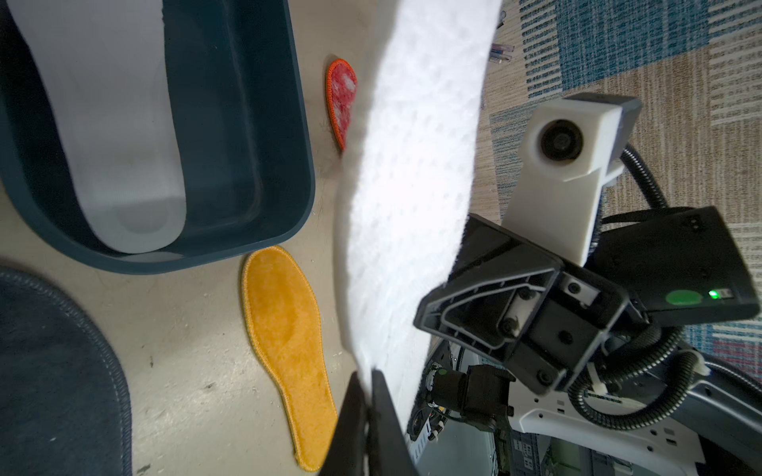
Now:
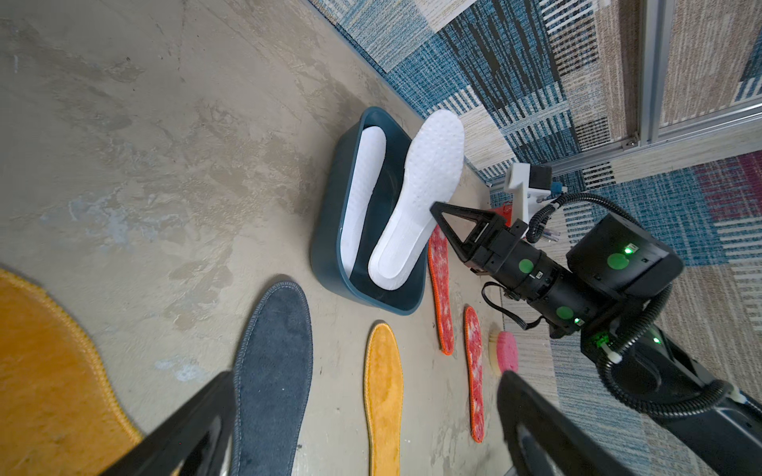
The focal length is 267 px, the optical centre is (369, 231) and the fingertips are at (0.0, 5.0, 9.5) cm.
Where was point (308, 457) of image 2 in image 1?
[170, 468]
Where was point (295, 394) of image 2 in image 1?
[91, 428]
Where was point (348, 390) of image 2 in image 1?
[222, 356]
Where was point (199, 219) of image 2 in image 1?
out of view
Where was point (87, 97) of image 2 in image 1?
out of view
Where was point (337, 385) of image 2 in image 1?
[196, 361]
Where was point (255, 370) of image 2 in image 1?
out of view
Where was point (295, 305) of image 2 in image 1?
[14, 307]
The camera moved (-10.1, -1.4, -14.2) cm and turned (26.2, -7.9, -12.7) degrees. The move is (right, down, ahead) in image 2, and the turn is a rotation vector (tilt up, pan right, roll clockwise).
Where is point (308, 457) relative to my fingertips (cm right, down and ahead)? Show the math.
In image 1: (170, 468)
Lens distortion: small
With the camera's turn undone = (170, 468) rotated by (-26.2, 7.9, 12.7) degrees = (18, 680)
Parallax in x = 18 − 308 = -290 px
Pixels from centre = 18 − 369 = -351 px
Depth = (focal length × move right − pixels from centre × move ahead) / parallax = (267 × (-10.1) − (-351) × (-14.2)) / (-290) = (-2696.7 − 4984.2) / (-290) = -7680.9 / (-290) = 26.5 cm
Right of the camera ≈ -5.9 cm
Down from the camera ≈ 21.1 cm
From the fingertips = (right, down, depth) − fingertips = (-5.9, 21.1, 26.5) − (0.0, 5.0, 9.5) = (-5.9, 16.1, 17.0) cm
Would the fingertips close on that exact spot? no
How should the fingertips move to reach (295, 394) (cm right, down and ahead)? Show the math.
In image 1: (91, 428)
Lens distortion: small
With the camera's turn undone = (91, 428) rotated by (-26.2, 7.9, 12.7) degrees = (-15, 547)
Parallax in x = -15 − 295 = -310 px
Pixels from centre = -15 − 369 = -384 px
Depth = (focal length × move right − pixels from centre × move ahead) / parallax = (267 × (-10.1) − (-384) × (-14.2)) / (-310) = (-2696.7 − 5452.8) / (-310) = -8149.5 / (-310) = 26.3 cm
Right of the camera ≈ -7.3 cm
Down from the camera ≈ 15.2 cm
From the fingertips = (right, down, depth) − fingertips = (-7.3, 15.2, 26.3) − (0.0, 5.0, 9.5) = (-7.3, 10.2, 16.8) cm
Would the fingertips close on that exact spot? no
